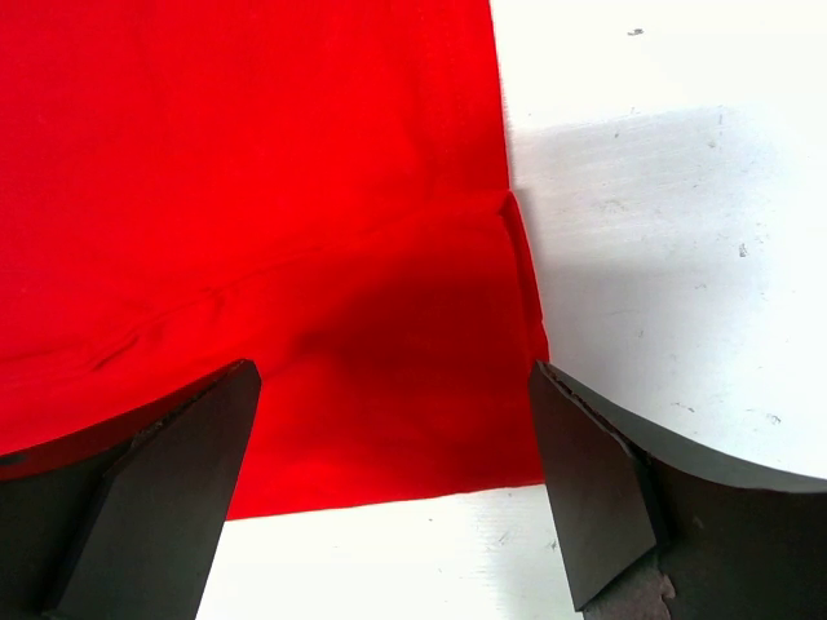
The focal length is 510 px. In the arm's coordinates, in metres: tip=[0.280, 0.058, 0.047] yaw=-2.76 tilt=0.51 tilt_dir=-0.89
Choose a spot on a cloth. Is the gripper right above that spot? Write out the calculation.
Cloth: pixel (262, 181)
Spot straight below the gripper: (413, 323)
Error right in the picture ≈ -0.052 m
Error up in the picture ≈ 0.049 m
Picture right, in the arm's axes = (cos(yaw), sin(yaw)) = (cos(-2.76), sin(-2.76)) = (-0.928, -0.372)
Picture up, in the arm's axes = (-sin(yaw), cos(yaw)) = (0.372, -0.928)
Move = error right × picture right + error up × picture up = -0.052 × (-0.928, -0.372) + 0.049 × (0.372, -0.928) = (0.066, -0.026) m
Goal = tip + move = (0.280, 0.058) + (0.066, -0.026) = (0.346, 0.032) m
Length of the move = √(0.066² + (-0.026)²) = 0.071 m
Lined up (within 0.02 m)? 0.071 ≥ 0.02, so no
